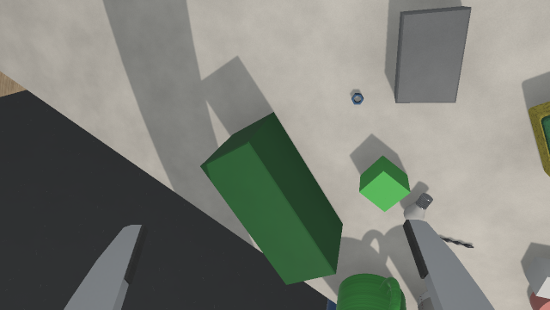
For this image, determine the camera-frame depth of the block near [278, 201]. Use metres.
0.274 metres.
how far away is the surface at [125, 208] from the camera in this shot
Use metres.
0.733 metres.
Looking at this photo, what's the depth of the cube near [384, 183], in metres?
0.286 metres.
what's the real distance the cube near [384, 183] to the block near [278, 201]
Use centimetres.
10.2 centimetres.
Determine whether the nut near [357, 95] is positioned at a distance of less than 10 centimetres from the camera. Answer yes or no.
No.
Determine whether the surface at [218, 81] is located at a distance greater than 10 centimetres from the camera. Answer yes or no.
Yes.
